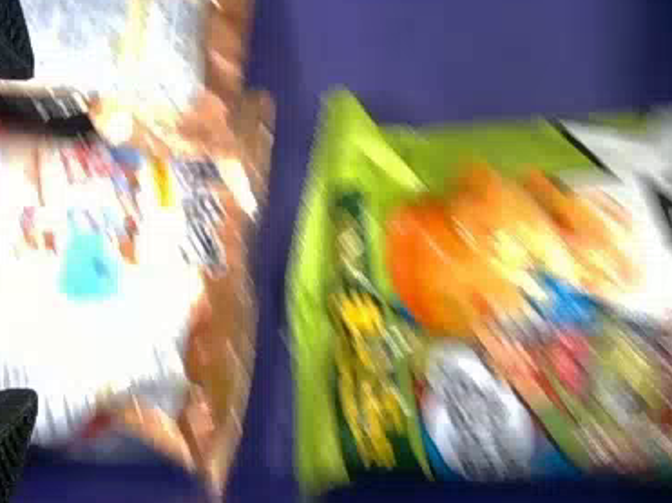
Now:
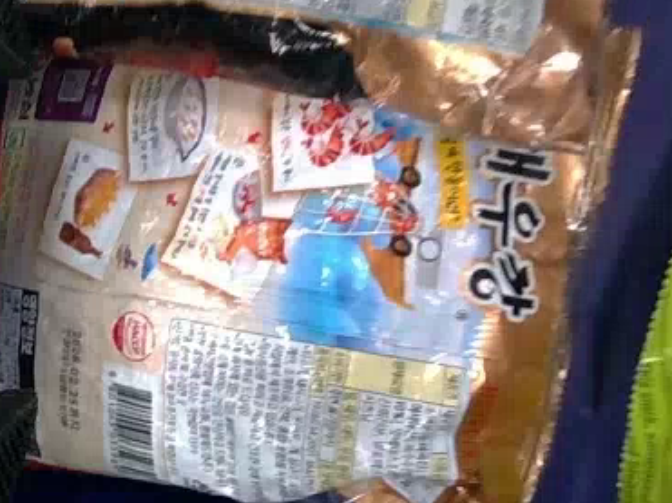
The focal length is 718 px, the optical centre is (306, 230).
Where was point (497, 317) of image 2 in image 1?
[199, 269]
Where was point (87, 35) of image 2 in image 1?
out of view
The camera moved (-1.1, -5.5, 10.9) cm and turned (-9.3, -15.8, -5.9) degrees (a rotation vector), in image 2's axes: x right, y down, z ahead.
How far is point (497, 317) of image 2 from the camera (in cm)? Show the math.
Same point in image 1: (199, 269)
Lens distortion: small
Without the rotation = (199, 269) rotated by (9.3, 15.8, 5.9) degrees = (401, 151)
Disparity in y = 151 − 317 = -166 px
Pixels from centre = 151 − 230 = -79 px
Depth = (focal length × move down − pixels from centre × move ahead) / disparity = (718 × (-5.5) − (-79) × 10.9) / (-166) = (-3949 − (-861.1)) / (-166) = -3087.9 / (-166) = 18.6 cm
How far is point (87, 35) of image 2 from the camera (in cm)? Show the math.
Same point in image 1: out of view, so can't triangulate
Estimated depth ≈ 20.2 cm
